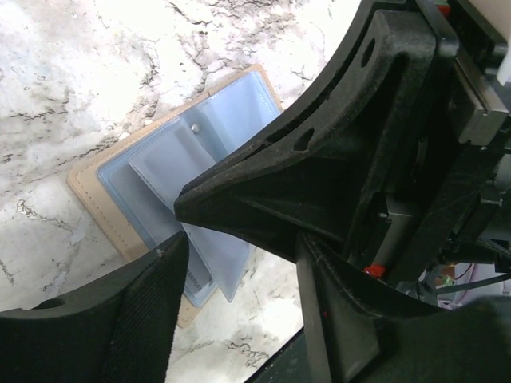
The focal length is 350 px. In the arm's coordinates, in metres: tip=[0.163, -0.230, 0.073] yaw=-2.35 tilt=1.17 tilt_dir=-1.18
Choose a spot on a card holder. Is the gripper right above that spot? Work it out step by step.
Card holder: pixel (144, 175)
Where the gripper would land: (165, 239)
Error right in the image ~ -0.017 m
Error up in the image ~ 0.033 m
Image right, in the arm's axes = (cos(yaw), sin(yaw)) = (cos(-2.35), sin(-2.35)) = (-0.703, -0.711)
Image up, in the arm's axes = (-sin(yaw), cos(yaw)) = (0.711, -0.703)
Move = error right * image right + error up * image up = -0.017 * (-0.703, -0.711) + 0.033 * (0.711, -0.703) = (0.035, -0.011) m
Goal = tip + move = (0.163, -0.230) + (0.035, -0.011) = (0.198, -0.241) m
Distance to move = sqrt(0.035**2 + (-0.011)**2) = 0.037 m
Lined up (within 0.02 m)? 0.037 >= 0.02, so no
